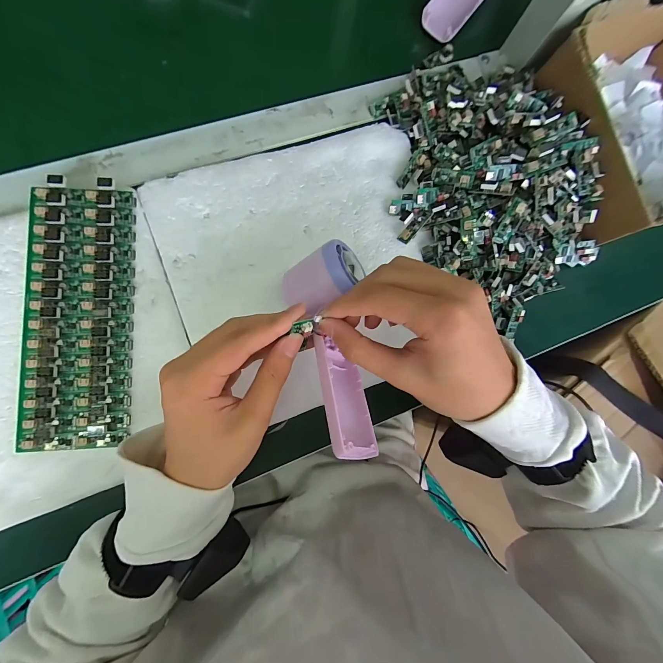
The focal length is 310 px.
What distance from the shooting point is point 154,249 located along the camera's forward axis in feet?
0.926

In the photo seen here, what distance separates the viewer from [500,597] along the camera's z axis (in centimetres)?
19.3

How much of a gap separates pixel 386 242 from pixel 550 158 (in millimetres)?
163

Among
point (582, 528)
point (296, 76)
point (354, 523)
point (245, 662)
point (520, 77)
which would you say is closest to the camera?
point (245, 662)

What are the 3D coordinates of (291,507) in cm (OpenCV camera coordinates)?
(-4.3, 19.0, 32.7)

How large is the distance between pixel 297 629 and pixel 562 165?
423 millimetres

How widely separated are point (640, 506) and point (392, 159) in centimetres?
36.1

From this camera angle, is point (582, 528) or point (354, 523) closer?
point (582, 528)

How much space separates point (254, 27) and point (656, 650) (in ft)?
3.475

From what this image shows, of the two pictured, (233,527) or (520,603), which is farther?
(233,527)

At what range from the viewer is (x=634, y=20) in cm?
31.0

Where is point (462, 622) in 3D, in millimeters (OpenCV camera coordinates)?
(83, 185, 191)

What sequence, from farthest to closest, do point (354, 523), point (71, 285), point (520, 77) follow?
point (520, 77)
point (354, 523)
point (71, 285)

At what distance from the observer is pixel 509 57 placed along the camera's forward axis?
0.349 m

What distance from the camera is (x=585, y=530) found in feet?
0.767

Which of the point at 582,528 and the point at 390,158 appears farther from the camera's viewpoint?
the point at 390,158

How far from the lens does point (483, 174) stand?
0.298 metres

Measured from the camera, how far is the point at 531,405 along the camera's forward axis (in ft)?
0.644

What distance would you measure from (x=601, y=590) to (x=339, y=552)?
0.195m

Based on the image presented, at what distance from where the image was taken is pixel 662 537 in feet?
0.724

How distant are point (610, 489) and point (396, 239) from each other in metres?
0.263

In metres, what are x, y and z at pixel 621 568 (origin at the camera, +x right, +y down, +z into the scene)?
(0.202, 0.165, 0.210)

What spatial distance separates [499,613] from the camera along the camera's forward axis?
0.187 metres
